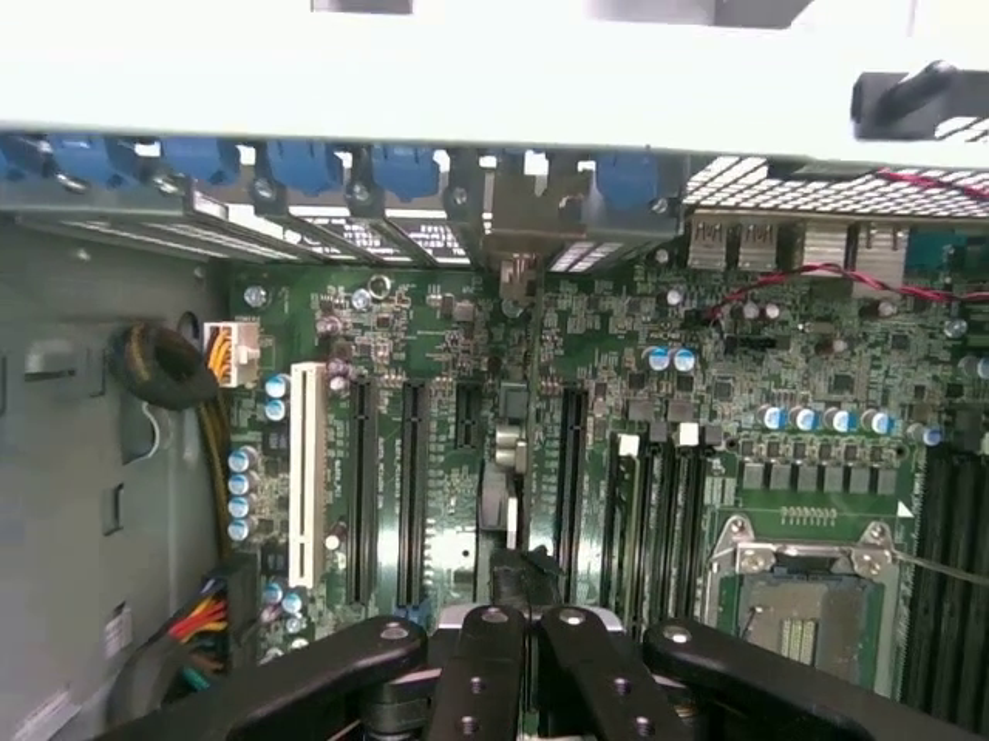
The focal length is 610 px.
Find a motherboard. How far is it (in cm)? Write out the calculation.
Location: (713, 462)
Opposite edges: (231, 437), (922, 480)
Span in pixels = √((922 − 231)² + (480 − 437)²) = 692 px
Actual span ≈ 27.3 cm
Depth = focal length × actual span / span in pixels = 610 × 27.3 / 692 = 24.1 cm
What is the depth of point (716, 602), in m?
0.242
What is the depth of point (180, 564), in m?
0.221
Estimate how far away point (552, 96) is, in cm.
8.3
